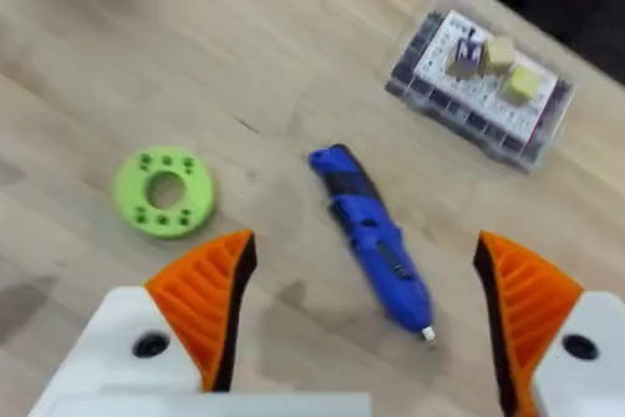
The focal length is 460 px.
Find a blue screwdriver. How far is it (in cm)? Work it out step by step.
Pixel: (371, 230)
Edges: (325, 148), (433, 343)
Span in the image = sqrt((433 - 325)^2 + (343 - 148)^2) = 223 px
True span: about 23.1 cm
Distance from the camera = focal length * true span / span in the image = 460 * 23.1 / 223 = 47.7 cm
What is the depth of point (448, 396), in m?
0.479
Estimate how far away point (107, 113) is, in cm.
45.7
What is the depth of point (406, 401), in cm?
47.0
